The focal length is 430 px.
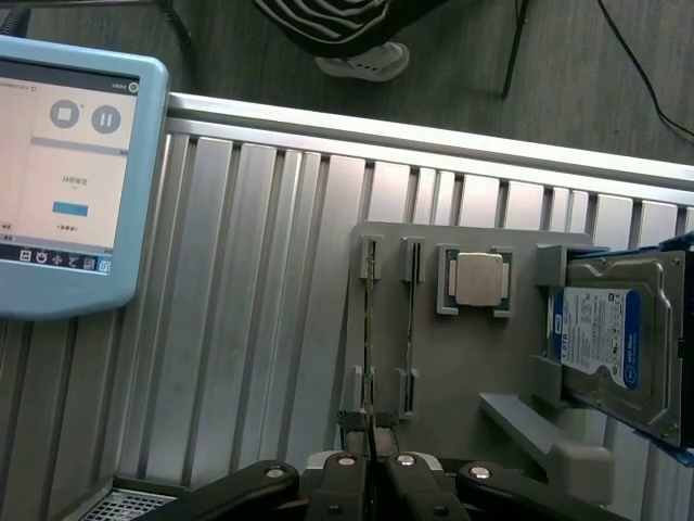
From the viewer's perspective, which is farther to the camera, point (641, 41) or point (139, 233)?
point (641, 41)

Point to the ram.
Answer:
[370, 327]

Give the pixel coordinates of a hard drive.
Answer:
(619, 338)

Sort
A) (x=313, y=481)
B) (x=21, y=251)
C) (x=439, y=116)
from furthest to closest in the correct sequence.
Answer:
(x=439, y=116) → (x=21, y=251) → (x=313, y=481)

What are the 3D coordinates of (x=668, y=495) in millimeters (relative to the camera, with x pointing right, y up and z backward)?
(278, -198, -365)

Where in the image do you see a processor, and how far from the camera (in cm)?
[480, 278], 34.8 cm

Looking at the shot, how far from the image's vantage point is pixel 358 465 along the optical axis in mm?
106

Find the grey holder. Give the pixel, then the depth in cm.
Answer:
(457,370), 35.8 cm

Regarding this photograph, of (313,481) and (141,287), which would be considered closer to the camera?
(313,481)

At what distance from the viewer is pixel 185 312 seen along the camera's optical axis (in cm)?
37.4

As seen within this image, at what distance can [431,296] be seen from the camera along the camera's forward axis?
0.361m

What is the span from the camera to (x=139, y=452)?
0.368m

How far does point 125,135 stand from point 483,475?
1.203ft

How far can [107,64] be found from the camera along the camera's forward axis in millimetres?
349

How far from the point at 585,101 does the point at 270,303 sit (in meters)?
1.260

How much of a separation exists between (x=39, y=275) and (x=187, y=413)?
0.541 ft

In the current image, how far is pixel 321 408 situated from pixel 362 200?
7.28 inches

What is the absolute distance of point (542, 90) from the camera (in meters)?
1.239

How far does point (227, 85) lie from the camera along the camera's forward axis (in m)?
1.248

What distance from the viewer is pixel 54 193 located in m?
0.349

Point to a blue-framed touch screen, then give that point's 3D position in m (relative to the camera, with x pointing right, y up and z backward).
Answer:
(64, 175), at (-0.233, 0.075, -0.350)

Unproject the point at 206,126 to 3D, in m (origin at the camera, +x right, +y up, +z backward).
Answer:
(-0.124, 0.124, -0.380)
